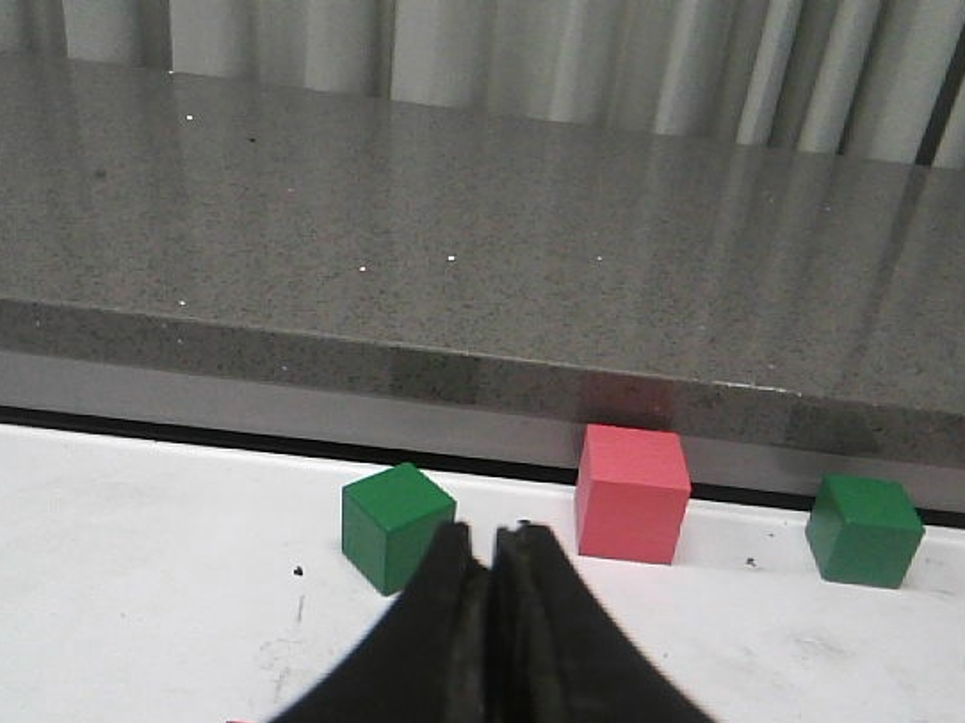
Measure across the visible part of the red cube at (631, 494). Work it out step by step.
Physical span ~ 8.0 cm
Opposite edges: (624, 558), (640, 430)
Span in the image = sqrt((640 - 624)**2 + (558 - 430)**2) = 129 px
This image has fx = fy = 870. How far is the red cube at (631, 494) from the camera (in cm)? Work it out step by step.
Distance from the camera = focal length * physical span / span in the image = 870 * 8.0 / 129 = 54.0 cm
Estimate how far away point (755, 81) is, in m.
1.067
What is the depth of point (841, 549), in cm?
53.2
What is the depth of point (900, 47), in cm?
105.2
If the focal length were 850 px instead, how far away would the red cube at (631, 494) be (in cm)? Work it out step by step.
Distance from the camera = focal length * physical span / span in the image = 850 * 8.0 / 129 = 52.7 cm
